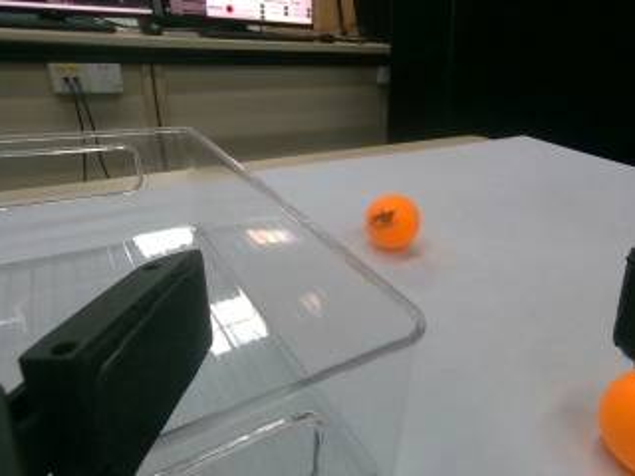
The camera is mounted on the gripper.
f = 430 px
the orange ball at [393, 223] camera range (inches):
12
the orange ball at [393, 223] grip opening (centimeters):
4
